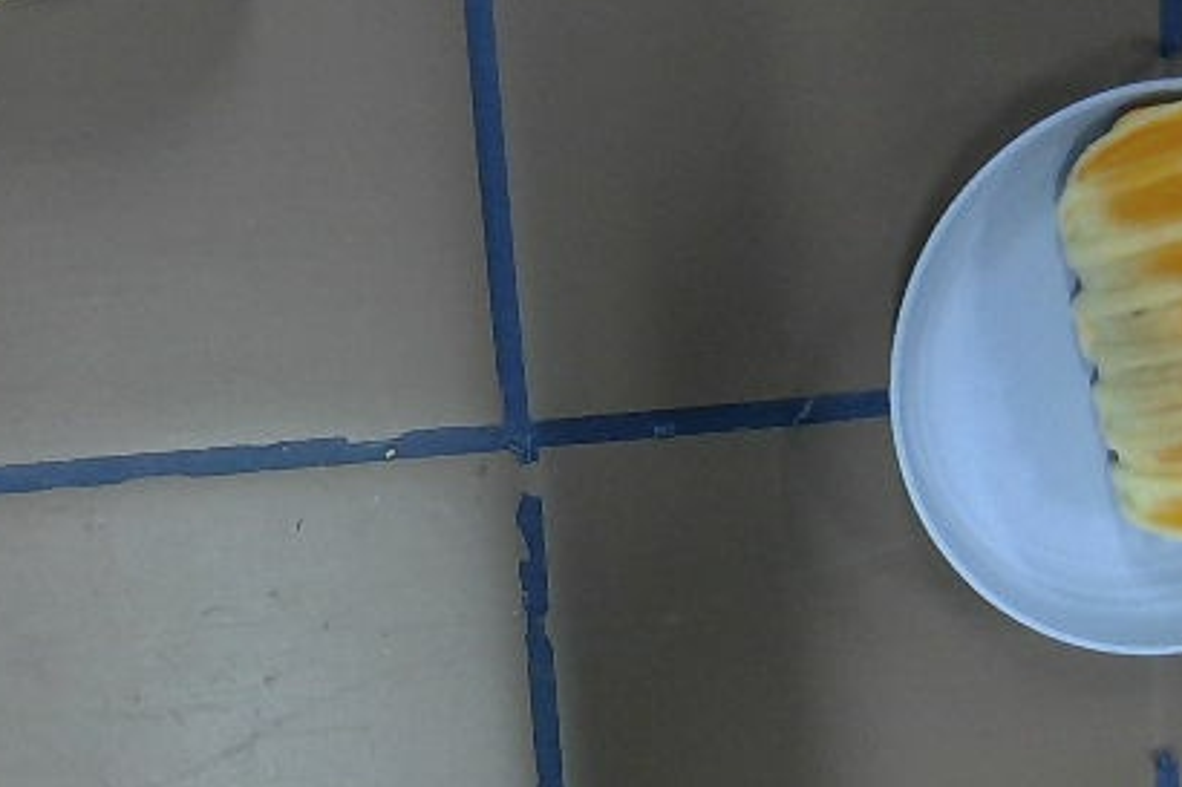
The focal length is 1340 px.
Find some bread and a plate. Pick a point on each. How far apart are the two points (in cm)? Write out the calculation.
Bread: at (1163, 211), depth ≈ 44.1 cm
Plate: at (1004, 462), depth ≈ 49.5 cm
Gap across the image ≈ 8.6 cm
Depth gap = 49.5 − 44.1 = 5.4 cm
Distance = √(gap across the image² + depth gap²) = √(8.6² + 5.4²) = 10.2 cm
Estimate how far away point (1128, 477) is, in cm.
47.7
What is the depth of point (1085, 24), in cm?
47.2
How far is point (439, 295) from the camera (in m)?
0.479
